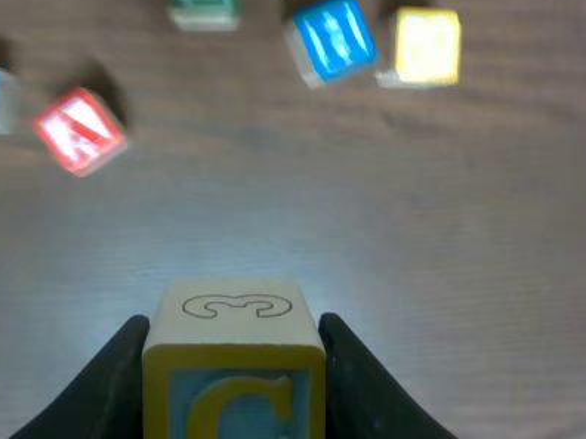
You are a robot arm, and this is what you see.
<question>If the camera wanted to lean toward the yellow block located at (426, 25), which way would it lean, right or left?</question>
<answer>right</answer>
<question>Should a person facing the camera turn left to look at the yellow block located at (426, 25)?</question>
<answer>yes</answer>
